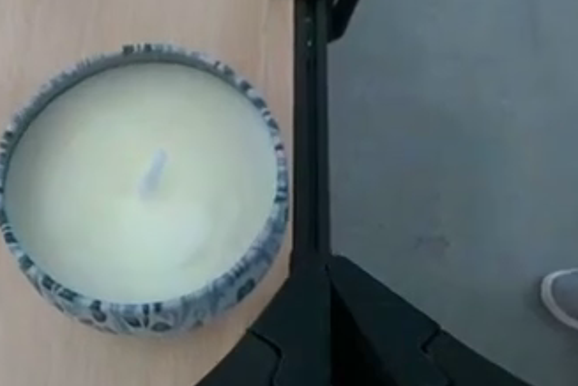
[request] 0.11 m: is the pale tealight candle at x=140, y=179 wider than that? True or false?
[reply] false
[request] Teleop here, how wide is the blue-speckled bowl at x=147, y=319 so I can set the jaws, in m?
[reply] Close to 0.064 m.
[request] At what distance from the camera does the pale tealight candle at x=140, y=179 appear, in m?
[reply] It's roughly 0.131 m from the lens.
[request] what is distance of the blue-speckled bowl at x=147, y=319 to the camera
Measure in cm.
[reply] The depth is 11.9 cm.
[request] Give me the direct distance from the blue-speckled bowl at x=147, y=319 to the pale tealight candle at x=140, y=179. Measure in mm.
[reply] Roughly 31 mm.
